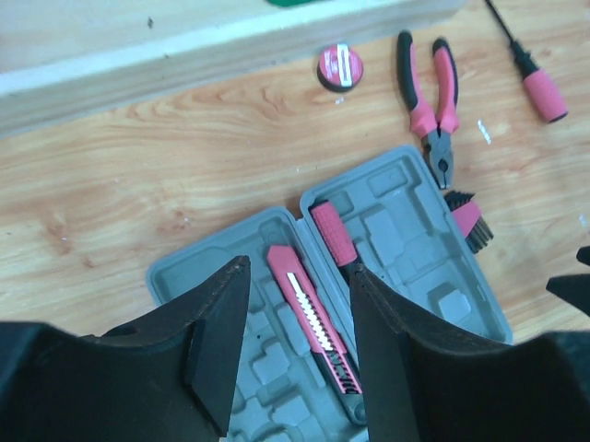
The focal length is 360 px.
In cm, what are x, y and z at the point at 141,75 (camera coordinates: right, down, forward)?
(-12.0, -11.3, 27.0)

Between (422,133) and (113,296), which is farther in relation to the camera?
(422,133)

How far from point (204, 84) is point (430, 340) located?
1.000ft

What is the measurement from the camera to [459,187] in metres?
0.352

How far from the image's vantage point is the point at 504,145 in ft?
1.215

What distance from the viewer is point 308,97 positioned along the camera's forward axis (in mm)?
334

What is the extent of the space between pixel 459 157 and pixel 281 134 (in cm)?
17.9

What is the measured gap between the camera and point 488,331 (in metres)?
0.321

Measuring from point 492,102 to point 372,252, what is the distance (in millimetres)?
218

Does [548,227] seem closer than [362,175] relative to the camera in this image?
No

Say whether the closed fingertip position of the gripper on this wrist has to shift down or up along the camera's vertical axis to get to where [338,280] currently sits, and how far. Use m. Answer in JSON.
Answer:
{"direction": "down", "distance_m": 0.027}

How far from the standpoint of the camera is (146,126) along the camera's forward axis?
30.0cm

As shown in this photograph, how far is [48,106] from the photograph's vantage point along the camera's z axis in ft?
0.859

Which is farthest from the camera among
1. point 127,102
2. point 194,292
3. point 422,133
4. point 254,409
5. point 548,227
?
point 548,227

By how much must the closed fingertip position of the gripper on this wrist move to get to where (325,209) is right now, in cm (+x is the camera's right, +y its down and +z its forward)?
(2.1, -3.1, 14.6)

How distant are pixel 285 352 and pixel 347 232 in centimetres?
10.9

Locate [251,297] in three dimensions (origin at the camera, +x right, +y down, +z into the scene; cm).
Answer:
(-4.0, 5.9, 29.0)

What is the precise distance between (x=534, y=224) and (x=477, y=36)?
0.209m

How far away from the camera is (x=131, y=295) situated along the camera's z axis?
28.0cm

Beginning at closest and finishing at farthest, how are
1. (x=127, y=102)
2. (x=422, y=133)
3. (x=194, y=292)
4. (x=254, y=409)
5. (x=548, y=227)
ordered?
(x=194, y=292) → (x=254, y=409) → (x=127, y=102) → (x=422, y=133) → (x=548, y=227)

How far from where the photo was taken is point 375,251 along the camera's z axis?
306mm

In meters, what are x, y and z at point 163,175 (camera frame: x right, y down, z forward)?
(-0.114, -0.041, 0.298)

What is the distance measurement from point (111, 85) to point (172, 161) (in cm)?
7.1

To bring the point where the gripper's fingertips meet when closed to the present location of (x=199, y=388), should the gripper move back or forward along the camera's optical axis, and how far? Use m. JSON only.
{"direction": "back", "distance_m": 0.069}

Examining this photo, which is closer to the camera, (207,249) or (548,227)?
(207,249)

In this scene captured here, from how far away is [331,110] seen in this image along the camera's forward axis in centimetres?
33.7

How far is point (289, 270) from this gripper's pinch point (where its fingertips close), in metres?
0.143
